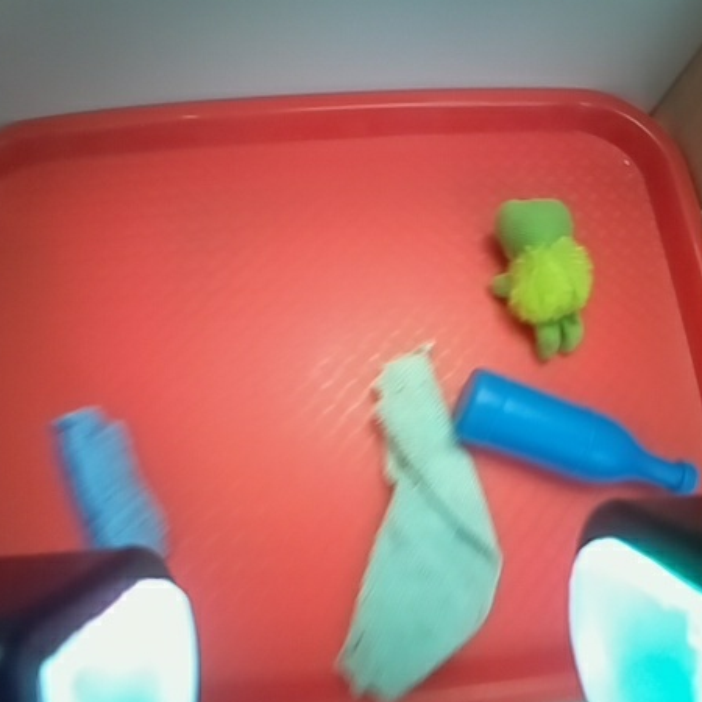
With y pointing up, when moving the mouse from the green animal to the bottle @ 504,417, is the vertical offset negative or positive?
Negative.

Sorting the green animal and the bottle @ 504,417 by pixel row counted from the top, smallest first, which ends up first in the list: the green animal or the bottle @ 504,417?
The green animal.

